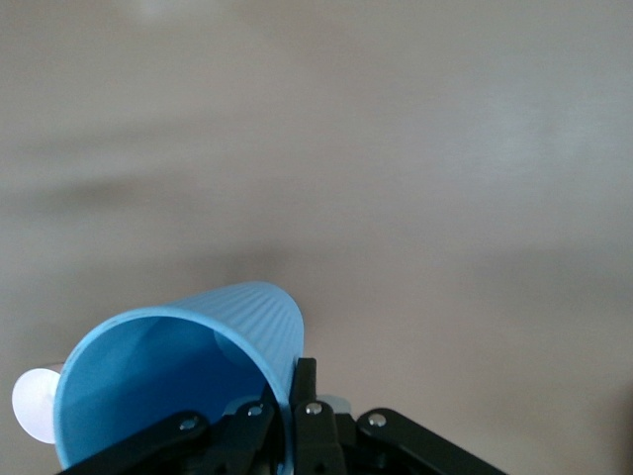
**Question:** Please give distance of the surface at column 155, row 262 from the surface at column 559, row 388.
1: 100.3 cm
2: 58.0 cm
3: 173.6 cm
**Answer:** 2: 58.0 cm

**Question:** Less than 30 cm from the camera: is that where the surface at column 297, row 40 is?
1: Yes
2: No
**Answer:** 2: No

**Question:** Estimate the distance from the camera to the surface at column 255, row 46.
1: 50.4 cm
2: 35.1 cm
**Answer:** 1: 50.4 cm

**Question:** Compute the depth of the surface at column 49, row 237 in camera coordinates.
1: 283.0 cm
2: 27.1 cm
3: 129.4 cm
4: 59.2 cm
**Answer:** 4: 59.2 cm

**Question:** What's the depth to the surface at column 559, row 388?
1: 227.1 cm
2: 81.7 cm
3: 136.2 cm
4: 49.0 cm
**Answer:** 4: 49.0 cm

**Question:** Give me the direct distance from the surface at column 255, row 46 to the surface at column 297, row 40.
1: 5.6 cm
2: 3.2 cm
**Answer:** 1: 5.6 cm

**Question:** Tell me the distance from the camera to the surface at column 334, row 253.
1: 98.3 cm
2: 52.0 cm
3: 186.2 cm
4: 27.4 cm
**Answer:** 2: 52.0 cm

